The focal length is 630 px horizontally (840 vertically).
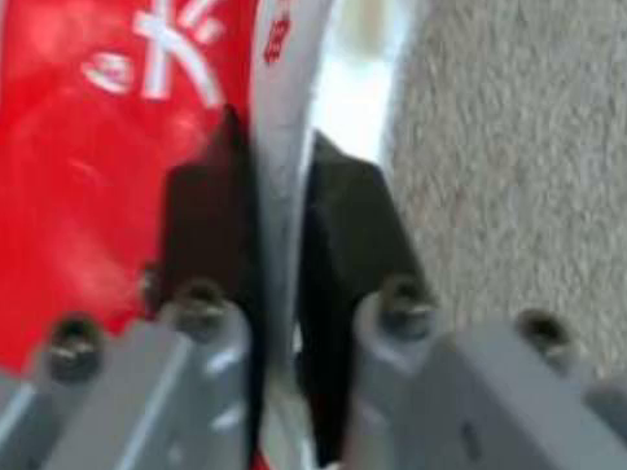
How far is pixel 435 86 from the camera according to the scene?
17.1cm

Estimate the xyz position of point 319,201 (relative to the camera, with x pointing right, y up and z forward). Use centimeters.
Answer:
(0.1, 0.4, 11.0)

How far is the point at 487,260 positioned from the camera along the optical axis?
0.556ft

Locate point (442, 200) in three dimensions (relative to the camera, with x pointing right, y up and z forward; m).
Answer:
(0.032, 0.007, 0.167)

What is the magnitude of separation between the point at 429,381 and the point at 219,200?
42 mm

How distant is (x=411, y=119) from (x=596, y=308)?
0.197ft

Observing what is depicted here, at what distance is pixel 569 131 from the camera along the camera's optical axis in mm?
181

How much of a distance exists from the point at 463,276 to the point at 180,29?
0.276 ft

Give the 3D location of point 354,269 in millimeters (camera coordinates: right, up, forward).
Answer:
(6, -4, 99)

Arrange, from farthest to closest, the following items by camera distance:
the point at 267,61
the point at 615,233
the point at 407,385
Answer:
the point at 615,233 > the point at 267,61 > the point at 407,385

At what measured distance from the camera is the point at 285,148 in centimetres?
11.4

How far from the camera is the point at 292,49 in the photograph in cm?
11.6

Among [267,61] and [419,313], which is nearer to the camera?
[419,313]

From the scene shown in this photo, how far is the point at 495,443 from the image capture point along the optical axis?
0.253ft

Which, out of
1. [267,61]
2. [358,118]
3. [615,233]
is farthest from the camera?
[615,233]

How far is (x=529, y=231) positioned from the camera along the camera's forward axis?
174mm

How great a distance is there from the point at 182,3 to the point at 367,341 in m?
0.09

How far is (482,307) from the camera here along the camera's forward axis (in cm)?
16.8

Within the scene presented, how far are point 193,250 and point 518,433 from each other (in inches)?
2.00

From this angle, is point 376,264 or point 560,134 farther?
point 560,134

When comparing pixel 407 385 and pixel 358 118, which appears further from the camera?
pixel 358 118

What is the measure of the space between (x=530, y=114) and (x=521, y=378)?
0.364 feet

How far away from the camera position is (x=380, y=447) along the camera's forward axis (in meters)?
0.10
